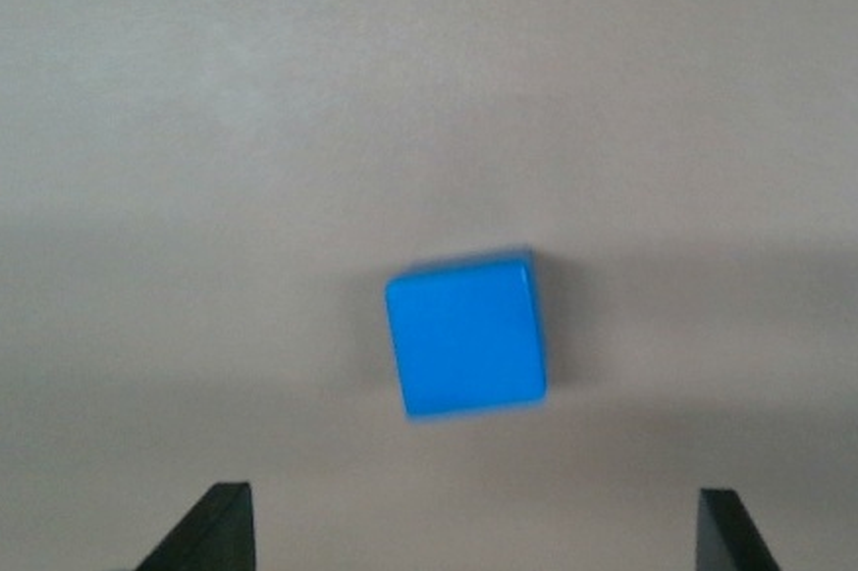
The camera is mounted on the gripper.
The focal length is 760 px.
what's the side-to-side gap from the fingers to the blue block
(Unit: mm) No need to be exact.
left: 11
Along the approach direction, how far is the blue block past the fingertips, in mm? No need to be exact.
94
